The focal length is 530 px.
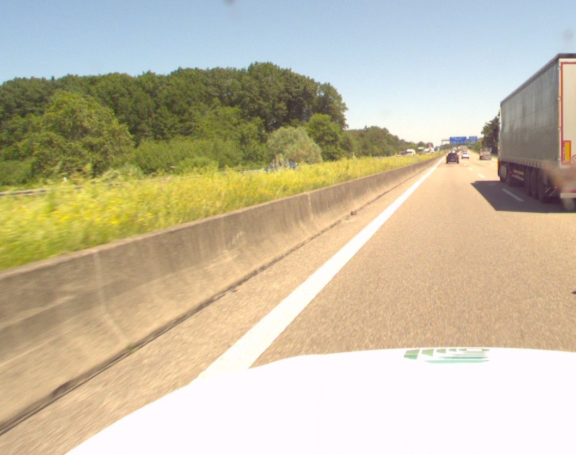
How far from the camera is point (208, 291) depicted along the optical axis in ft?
20.6

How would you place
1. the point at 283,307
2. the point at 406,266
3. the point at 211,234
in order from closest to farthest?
1. the point at 283,307
2. the point at 211,234
3. the point at 406,266

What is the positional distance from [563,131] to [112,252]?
9.84 metres

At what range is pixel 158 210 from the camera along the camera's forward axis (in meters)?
7.12

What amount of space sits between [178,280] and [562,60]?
9.57 metres

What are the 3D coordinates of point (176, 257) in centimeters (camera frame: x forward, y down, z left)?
(595, 27, 103)

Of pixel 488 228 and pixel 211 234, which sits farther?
pixel 488 228

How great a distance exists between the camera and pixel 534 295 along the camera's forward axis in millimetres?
5420

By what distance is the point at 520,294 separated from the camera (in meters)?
5.53

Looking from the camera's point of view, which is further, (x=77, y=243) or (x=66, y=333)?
(x=77, y=243)

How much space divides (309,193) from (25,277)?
755cm

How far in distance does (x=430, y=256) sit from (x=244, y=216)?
285 centimetres

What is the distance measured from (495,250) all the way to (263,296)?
13.3ft

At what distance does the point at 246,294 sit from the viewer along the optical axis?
262 inches

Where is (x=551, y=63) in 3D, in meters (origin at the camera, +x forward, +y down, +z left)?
(12.23, -4.16, -6.80)

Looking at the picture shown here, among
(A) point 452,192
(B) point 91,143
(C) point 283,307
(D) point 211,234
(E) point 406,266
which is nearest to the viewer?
(C) point 283,307

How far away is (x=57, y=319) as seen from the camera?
443 cm

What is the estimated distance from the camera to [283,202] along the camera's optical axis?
9.31 metres

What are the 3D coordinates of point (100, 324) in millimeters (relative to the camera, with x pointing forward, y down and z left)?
(4771, 691, 1325)

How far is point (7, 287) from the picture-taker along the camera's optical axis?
13.2 ft

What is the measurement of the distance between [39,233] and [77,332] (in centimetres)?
111

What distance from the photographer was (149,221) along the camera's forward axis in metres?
6.27

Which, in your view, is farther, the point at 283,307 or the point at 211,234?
the point at 211,234
